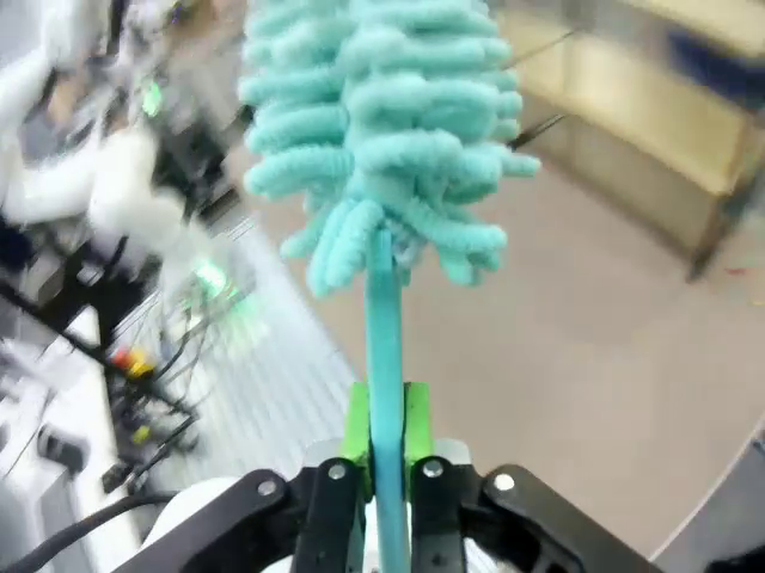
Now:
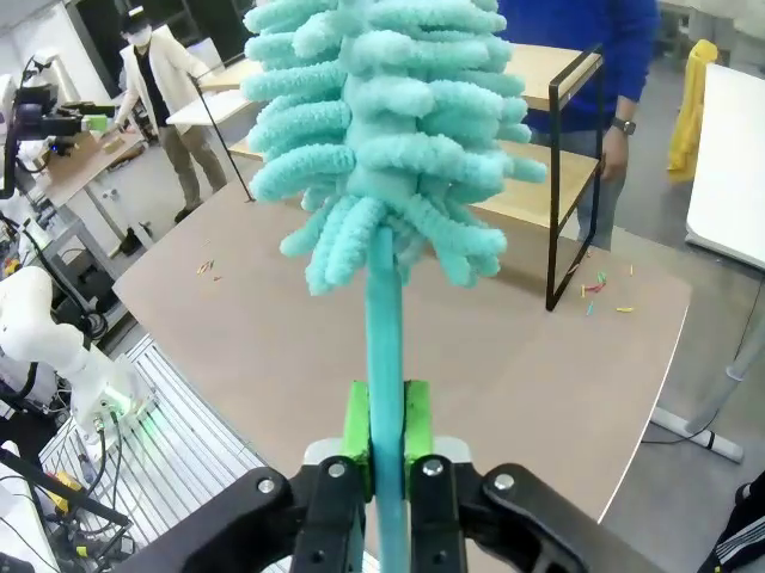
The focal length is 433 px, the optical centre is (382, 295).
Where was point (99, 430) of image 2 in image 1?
[185, 309]
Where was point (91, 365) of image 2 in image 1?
[185, 244]
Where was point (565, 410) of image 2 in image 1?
[684, 398]
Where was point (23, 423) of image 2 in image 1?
[107, 288]
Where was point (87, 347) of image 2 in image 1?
[186, 221]
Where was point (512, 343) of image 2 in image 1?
[646, 307]
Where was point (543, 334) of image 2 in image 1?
[679, 307]
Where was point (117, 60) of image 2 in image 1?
out of view
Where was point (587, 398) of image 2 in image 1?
[707, 391]
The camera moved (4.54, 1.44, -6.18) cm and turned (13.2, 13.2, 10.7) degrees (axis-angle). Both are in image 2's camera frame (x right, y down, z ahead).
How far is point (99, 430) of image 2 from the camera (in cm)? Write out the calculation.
Match in image 1: (185, 309)
Lens distortion: too large to triangulate
Estimated depth ≈ 82.4 cm
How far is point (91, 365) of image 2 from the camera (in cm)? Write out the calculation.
Match in image 1: (185, 244)
Lens distortion: too large to triangulate
Estimated depth ≈ 82.7 cm
